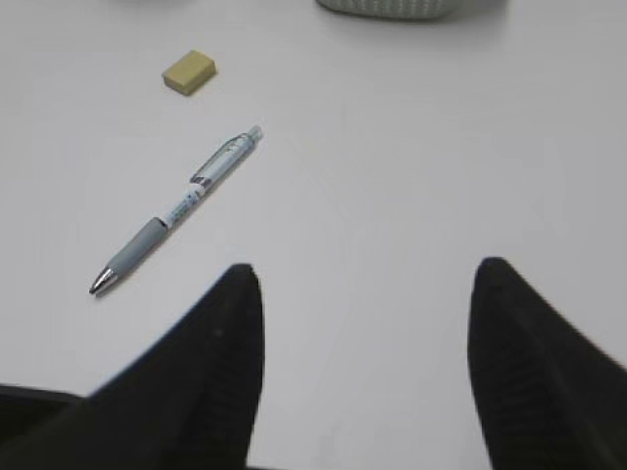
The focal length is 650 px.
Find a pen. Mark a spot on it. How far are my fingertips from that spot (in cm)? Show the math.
Where the fingertips would meet: pixel (370, 313), depth ≈ 12.1 cm
Pen: pixel (176, 211), depth ≈ 39.8 cm
Ahead = object depth - fingertip depth = 39.8 - 12.1 = 27.7 cm
Right of the fingertips ≈ -12.1 cm
Down from the fingertips ≈ -0.5 cm
Total distance = √(ahead² + right² + down²) = √(27.7² + (-12.1)² + (-0.5)²) = 30.2 cm
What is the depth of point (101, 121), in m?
0.450
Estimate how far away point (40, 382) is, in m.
0.341
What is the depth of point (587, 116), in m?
0.461
